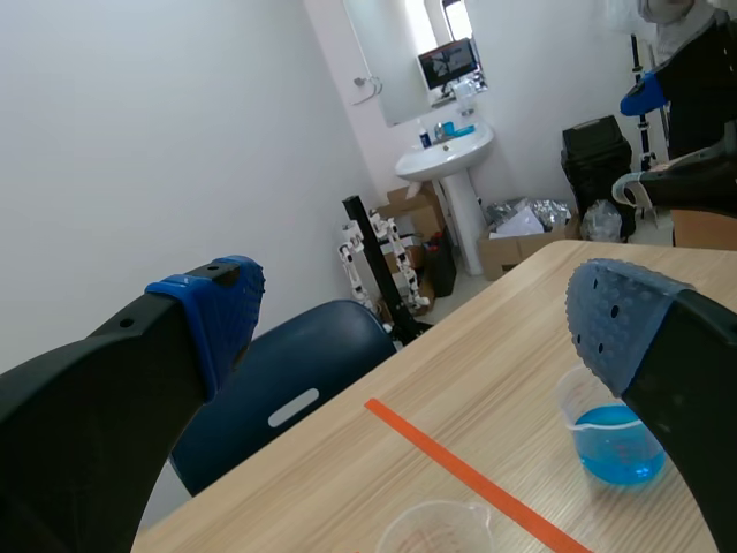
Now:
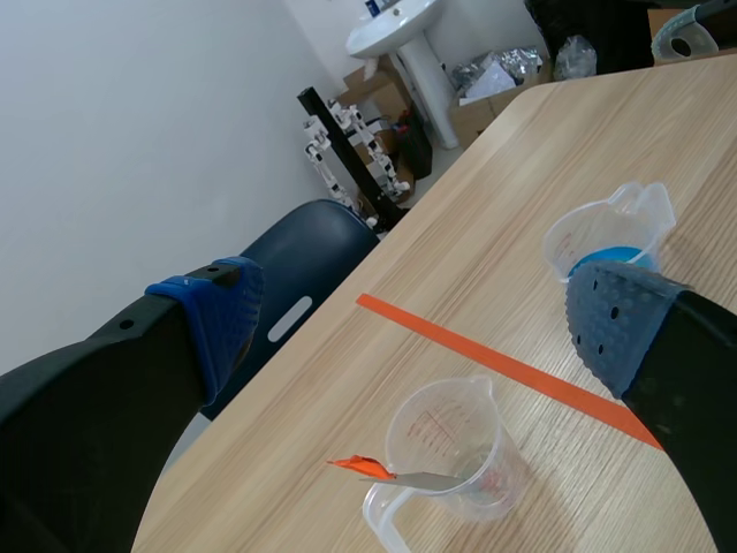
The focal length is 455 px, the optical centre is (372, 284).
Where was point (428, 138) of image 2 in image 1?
[455, 261]
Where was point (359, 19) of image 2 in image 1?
[411, 147]
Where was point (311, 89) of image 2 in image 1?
[357, 197]
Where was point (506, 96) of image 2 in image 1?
[533, 239]
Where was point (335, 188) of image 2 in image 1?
[358, 289]
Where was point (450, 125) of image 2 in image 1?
[478, 254]
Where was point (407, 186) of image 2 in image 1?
[426, 301]
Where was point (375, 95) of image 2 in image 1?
[413, 213]
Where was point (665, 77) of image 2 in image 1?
[682, 257]
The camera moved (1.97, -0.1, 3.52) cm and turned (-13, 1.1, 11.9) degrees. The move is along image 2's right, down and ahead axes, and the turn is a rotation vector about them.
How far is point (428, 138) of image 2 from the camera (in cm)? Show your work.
Same point in image 1: (455, 261)
Lens distortion: small
Without the rotation = (455, 261) rotated by (13, -1.1, -11.9) degrees = (432, 139)
Disparity in x = 432 - 428 = 4 px, too small to triangulate
Depth by eye ~ 262.4 cm
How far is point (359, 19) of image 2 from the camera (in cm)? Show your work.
Same point in image 1: (411, 147)
Lens distortion: small
Without the rotation = (411, 147) rotated by (13, -1.1, -11.9) degrees = (362, 20)
Disparity in x = 362 - 359 = 3 px, too small to triangulate
Depth by eye ~ 237.8 cm
